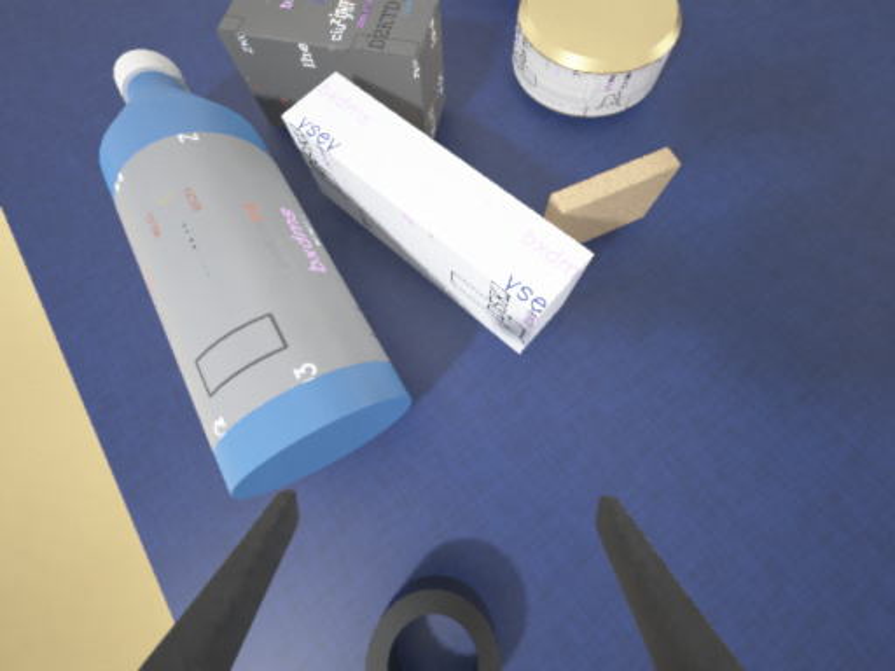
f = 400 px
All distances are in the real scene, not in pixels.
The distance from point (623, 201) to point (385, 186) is 10.7 cm.
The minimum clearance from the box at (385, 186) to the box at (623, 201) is 1.5 cm.
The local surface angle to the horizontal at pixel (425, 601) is 0°.
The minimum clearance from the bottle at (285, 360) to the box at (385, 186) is 1.3 cm.
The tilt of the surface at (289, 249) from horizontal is 45°.
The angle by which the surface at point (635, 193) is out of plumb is 1°.
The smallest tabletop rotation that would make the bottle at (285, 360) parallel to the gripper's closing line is 58°.
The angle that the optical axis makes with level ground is 72°.
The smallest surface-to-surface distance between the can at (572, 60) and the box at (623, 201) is 5.5 cm.
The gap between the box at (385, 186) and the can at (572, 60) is 9.0 cm.
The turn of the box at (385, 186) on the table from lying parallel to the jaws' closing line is 41°.
